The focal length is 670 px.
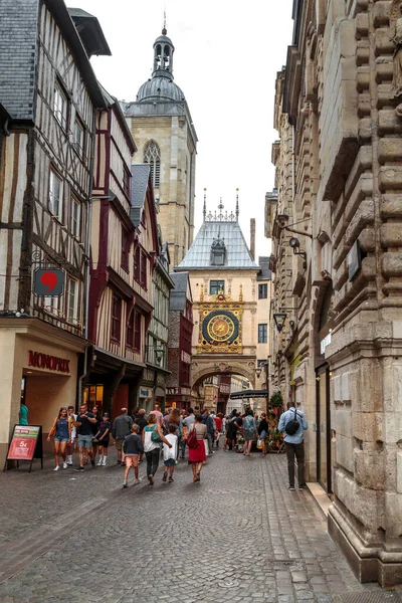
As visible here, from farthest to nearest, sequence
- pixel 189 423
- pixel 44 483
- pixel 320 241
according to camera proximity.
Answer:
pixel 189 423 → pixel 44 483 → pixel 320 241

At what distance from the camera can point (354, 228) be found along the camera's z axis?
6.14 m

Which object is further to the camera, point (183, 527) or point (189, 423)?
point (189, 423)

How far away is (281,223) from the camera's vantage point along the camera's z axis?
2309 cm

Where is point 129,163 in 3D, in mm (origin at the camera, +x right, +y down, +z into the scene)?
(-2718, -5228, 25531)

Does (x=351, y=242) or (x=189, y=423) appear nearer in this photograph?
(x=351, y=242)

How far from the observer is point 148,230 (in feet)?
97.8

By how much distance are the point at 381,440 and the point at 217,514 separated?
418cm

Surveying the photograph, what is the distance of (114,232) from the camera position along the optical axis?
2270 cm

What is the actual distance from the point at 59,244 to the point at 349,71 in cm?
1247

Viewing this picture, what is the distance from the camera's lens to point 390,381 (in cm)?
564

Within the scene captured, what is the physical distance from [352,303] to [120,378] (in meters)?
18.5

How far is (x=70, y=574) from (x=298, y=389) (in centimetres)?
886

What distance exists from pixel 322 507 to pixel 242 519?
1218mm

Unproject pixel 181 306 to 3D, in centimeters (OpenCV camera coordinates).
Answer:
(-123, 28, 4222)

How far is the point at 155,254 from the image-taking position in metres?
30.5

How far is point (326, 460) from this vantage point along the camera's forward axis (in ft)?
35.4

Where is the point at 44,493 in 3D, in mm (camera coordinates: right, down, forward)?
(-2535, 3121, 10945)

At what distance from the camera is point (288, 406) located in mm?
12938

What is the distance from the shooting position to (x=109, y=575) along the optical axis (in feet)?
19.3

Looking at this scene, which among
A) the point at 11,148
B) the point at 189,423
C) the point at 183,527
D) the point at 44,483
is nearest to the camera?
the point at 183,527

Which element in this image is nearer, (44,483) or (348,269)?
(348,269)

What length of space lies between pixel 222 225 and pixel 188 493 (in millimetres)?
47985
